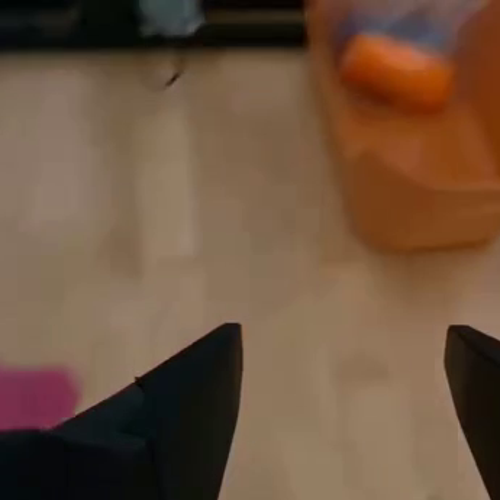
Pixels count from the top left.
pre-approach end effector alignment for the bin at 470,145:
15.3 cm right; 0.3 cm up.
